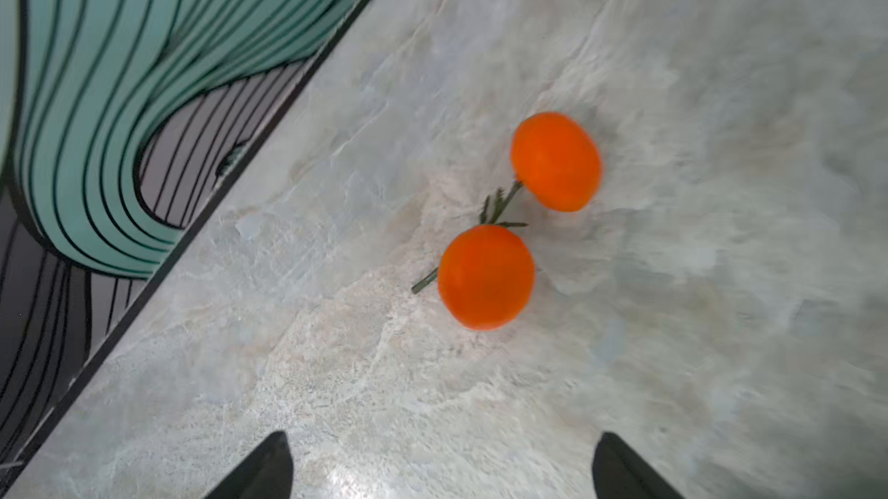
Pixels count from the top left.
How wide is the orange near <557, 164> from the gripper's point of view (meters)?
0.045 metres
